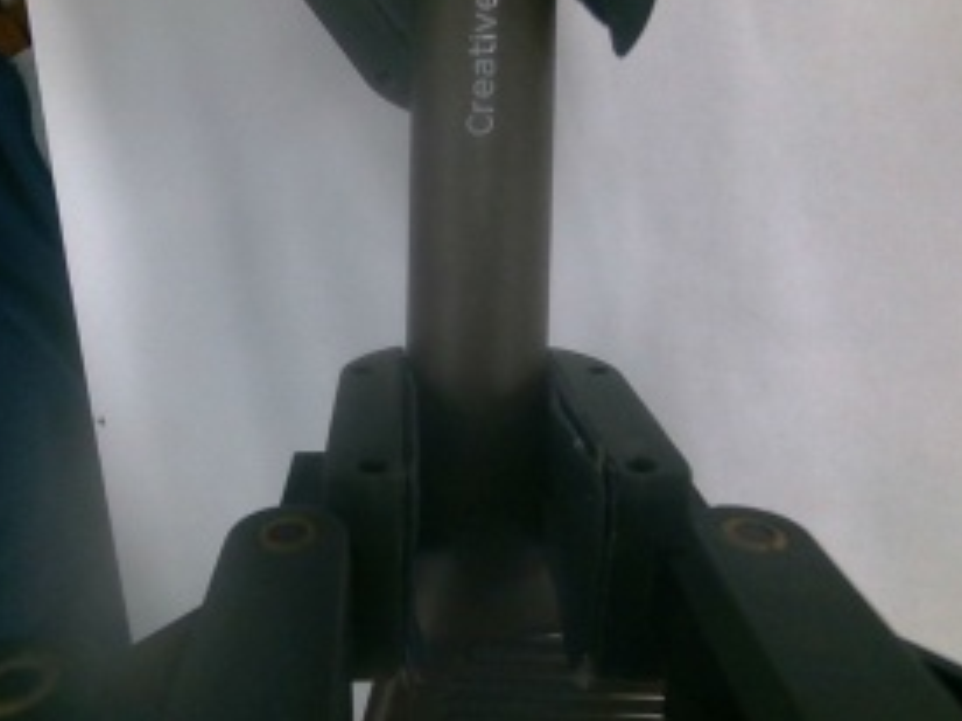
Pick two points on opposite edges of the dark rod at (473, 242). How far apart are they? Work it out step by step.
Actual size ≈ 1.5 cm
Edges: (409, 241), (546, 244)
Apparent size = √((546 - 409)² + (244 - 241)²) = 137 px
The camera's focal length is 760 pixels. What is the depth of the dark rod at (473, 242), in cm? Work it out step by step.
Depth = focal length · actual size / apparent size = 760 · 1.5 / 137 = 8.3 cm
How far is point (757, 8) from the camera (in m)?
0.13
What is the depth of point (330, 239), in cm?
15.7
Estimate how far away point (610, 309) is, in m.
0.14
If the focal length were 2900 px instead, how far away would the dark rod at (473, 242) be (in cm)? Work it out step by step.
Depth = focal length · actual size / apparent size = 2900 · 1.5 / 137 = 31.8 cm
